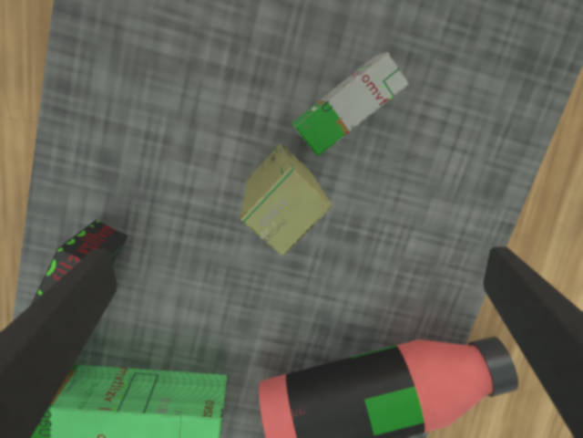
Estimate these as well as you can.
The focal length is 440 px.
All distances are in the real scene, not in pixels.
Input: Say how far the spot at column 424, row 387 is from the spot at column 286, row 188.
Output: Approximately 0.14 m
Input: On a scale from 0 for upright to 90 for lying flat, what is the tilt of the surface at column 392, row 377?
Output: Approximately 33°
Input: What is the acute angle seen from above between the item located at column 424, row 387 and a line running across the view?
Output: Approximately 14°
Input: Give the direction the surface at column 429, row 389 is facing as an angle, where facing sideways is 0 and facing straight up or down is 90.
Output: Approximately 58°
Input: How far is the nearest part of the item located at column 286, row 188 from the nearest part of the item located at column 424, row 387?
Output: Approximately 0.09 m
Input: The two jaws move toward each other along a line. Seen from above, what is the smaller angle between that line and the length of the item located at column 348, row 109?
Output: Approximately 38°
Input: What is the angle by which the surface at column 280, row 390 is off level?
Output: Approximately 80°
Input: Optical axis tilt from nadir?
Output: Approximately 16°
